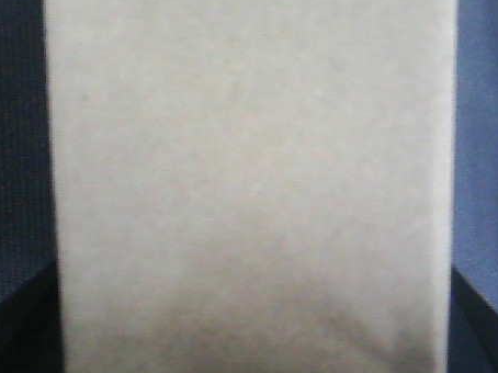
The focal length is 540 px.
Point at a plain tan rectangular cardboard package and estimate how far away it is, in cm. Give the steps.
Location: (251, 44)
Edge pixels: (54, 153), (450, 153)
Apparent size = 450 - 54 = 396 px
Actual size ≈ 5.3 cm
Depth = focal length × actual size / apparent size = 540 × 5.3 / 396 = 7.2 cm
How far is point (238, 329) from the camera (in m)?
0.072
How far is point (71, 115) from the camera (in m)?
0.072
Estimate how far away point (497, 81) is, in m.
0.341
